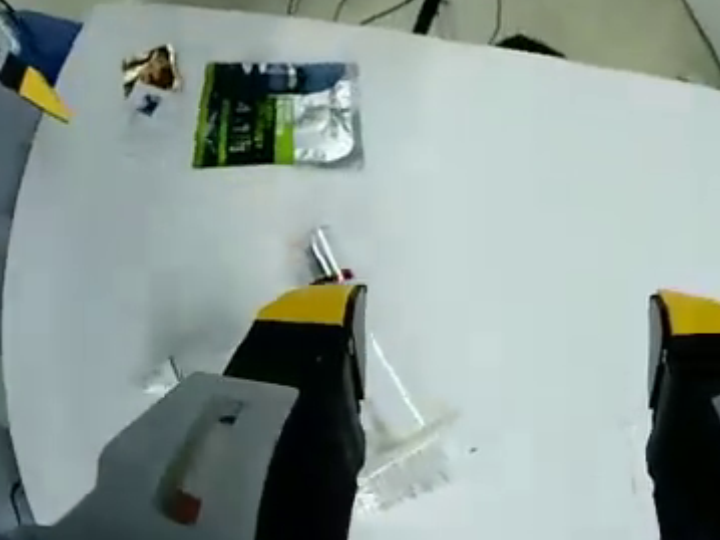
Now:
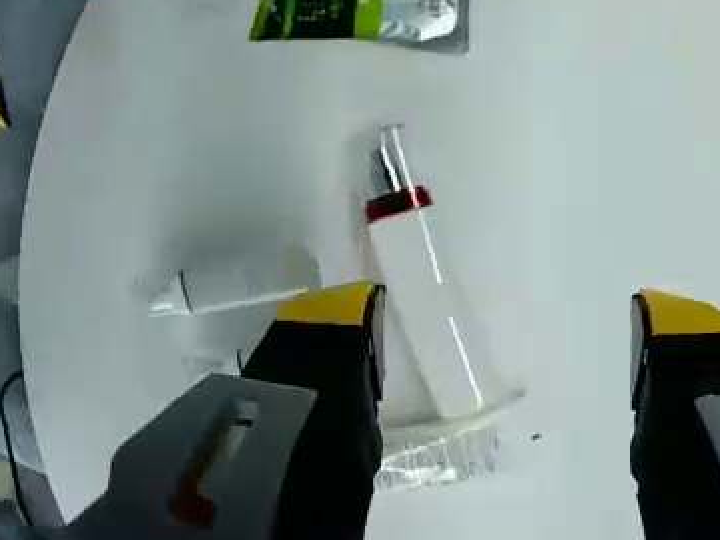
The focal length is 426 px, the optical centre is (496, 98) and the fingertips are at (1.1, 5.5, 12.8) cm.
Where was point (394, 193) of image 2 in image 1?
[327, 277]
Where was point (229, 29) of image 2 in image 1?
[174, 159]
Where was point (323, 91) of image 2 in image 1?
[258, 206]
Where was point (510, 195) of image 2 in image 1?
[418, 270]
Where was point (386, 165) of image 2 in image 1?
[318, 258]
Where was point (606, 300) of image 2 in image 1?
[527, 338]
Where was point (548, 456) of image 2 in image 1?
[488, 466]
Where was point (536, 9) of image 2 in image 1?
[415, 126]
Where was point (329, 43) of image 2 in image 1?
[258, 168]
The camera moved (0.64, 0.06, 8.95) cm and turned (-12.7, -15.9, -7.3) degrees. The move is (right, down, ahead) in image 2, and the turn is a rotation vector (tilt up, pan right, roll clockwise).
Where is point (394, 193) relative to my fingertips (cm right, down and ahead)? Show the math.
In image 1: (327, 277)
Lens distortion: too large to triangulate
Estimated depth: about 21.8 cm
Right of the camera: about -5.5 cm
Down from the camera: about 5.1 cm
Offset = (right, down, depth) - fingertips = (-5.5, 5.1, 21.8) - (1.1, 5.5, 12.8) = (-6.6, -0.4, 9.0) cm
Between the fingers? no
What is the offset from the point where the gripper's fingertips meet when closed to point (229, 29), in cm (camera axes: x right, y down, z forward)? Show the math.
In image 1: (174, 159)
Lens distortion: too large to triangulate
Estimated depth: about 25.7 cm
Right of the camera: about -19.0 cm
Down from the camera: about -4.9 cm
Offset = (right, down, depth) - fingertips = (-19.0, -4.9, 25.7) - (1.1, 5.5, 12.8) = (-20.1, -10.4, 12.9) cm
Between the fingers? no
